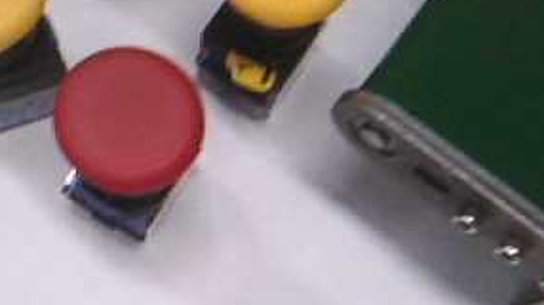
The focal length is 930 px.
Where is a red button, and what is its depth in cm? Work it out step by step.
Location: (126, 111)
Edges: (54, 121), (202, 121)
Size in pixels = 202 - 54 = 148 px
Actual size: about 3.7 cm
Distance from the camera = focal length * actual size / size in pixels = 930 * 3.7 / 148 = 23.2 cm
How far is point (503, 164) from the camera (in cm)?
24.1
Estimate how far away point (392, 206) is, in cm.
31.0
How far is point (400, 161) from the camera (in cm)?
25.3
